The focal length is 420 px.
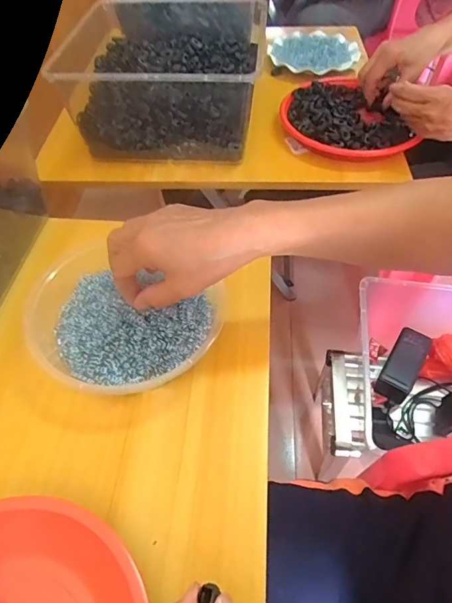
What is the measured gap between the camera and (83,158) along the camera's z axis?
64.7 centimetres

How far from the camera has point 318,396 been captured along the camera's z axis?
934mm

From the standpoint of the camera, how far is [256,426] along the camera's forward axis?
36.8 cm

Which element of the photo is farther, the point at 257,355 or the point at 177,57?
the point at 177,57

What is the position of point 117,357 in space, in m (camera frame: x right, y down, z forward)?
(-0.101, 0.052, 0.390)

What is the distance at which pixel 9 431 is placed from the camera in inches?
14.30

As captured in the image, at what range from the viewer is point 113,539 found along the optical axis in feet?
0.971

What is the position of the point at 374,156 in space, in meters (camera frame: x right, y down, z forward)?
(0.226, -0.220, 0.630)

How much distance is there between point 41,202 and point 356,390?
1.908 ft

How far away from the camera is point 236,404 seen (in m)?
0.377

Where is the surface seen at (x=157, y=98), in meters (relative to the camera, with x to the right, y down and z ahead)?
(-0.115, -0.344, 0.702)

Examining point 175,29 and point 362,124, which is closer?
point 362,124

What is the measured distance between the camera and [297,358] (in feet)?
3.308

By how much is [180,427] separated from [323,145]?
0.483m

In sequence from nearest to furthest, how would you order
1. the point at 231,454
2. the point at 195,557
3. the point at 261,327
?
1. the point at 195,557
2. the point at 231,454
3. the point at 261,327

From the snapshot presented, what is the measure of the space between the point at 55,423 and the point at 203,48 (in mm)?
680

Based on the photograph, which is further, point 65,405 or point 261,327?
point 261,327

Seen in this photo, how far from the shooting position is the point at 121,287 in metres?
0.378

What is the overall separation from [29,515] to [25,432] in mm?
77

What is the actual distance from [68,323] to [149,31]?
2.156 ft

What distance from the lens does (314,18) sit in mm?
1339

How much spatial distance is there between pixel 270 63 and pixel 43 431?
796 millimetres

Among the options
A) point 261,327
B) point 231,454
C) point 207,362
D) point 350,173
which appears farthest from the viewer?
point 350,173
